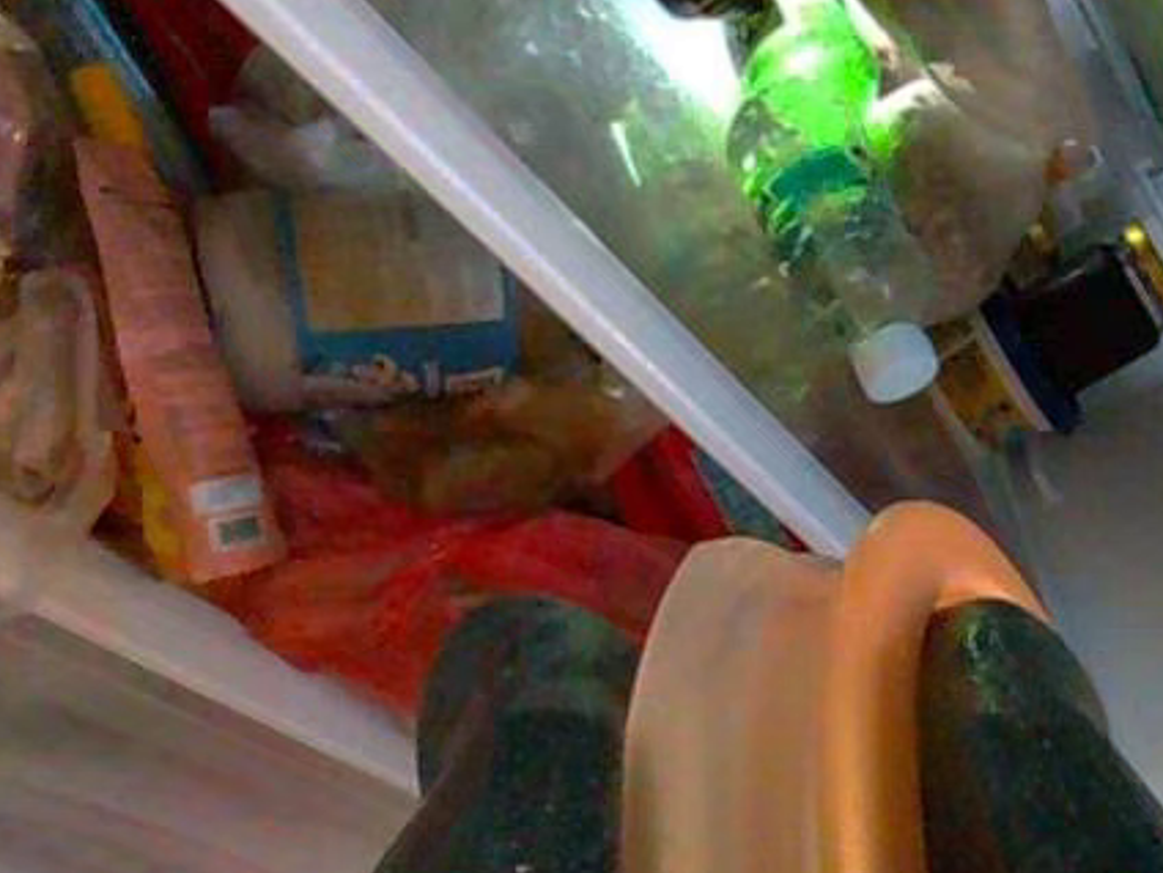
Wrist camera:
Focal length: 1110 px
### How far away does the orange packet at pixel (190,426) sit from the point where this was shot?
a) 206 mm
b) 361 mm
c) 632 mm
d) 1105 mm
b)

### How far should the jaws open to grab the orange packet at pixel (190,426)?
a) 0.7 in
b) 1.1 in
b)

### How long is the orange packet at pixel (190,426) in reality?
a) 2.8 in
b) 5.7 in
b)

